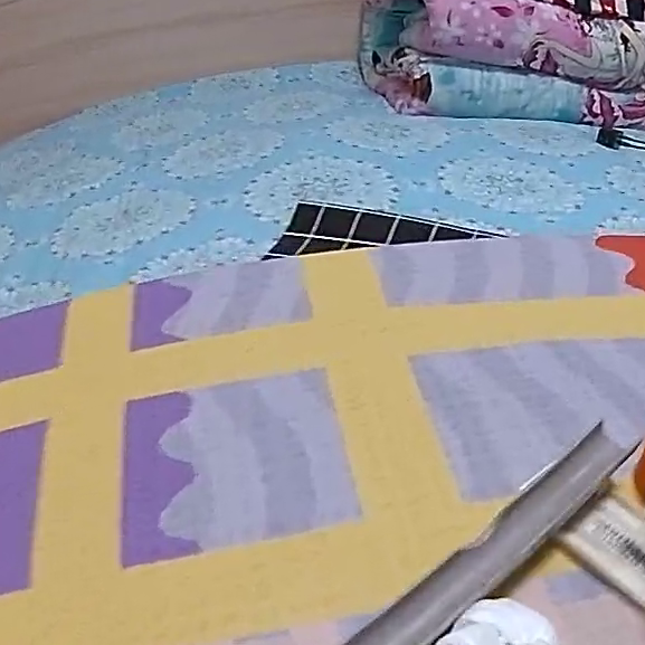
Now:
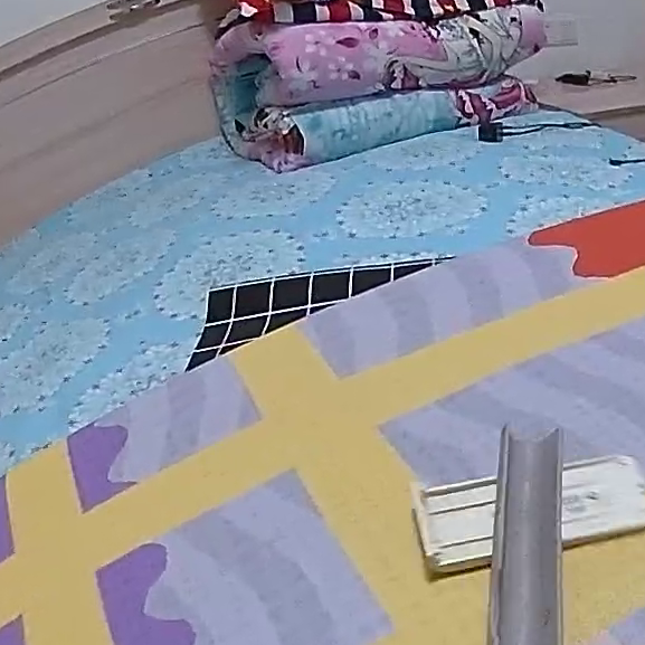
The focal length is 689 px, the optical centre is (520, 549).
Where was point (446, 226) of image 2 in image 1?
[538, 211]
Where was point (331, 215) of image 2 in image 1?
[434, 168]
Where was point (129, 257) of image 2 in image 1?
[233, 148]
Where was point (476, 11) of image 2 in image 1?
[633, 20]
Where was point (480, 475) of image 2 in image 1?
[481, 422]
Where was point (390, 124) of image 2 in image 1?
[518, 101]
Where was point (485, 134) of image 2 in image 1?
[604, 138]
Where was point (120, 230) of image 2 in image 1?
[233, 120]
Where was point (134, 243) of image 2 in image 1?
[243, 136]
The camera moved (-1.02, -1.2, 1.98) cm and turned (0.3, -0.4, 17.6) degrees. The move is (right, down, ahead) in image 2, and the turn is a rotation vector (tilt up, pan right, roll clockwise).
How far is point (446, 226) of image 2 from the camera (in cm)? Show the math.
Same point in image 1: (538, 211)
Lens distortion: too large to triangulate
Depth ≈ 87.7 cm
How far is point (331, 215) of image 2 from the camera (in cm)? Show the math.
Same point in image 1: (434, 168)
Lens distortion: too large to triangulate
Depth ≈ 93.0 cm
